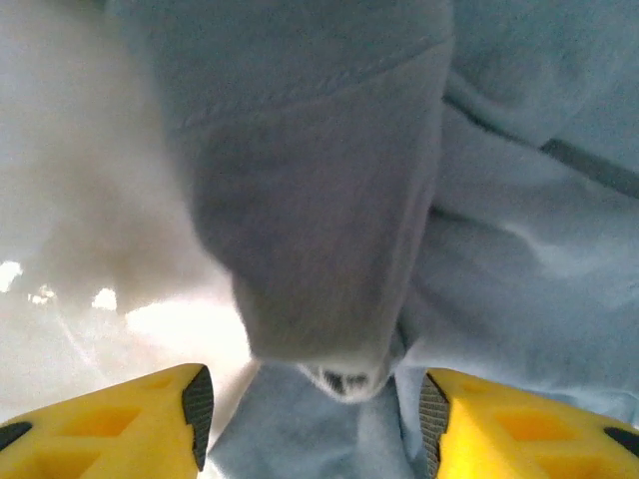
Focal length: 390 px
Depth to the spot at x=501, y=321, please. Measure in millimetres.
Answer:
134 millimetres
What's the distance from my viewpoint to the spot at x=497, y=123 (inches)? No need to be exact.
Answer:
4 inches
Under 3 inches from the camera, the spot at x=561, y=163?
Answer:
no
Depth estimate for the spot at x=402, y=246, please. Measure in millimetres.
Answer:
97 millimetres
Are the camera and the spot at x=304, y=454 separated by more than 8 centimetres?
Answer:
yes
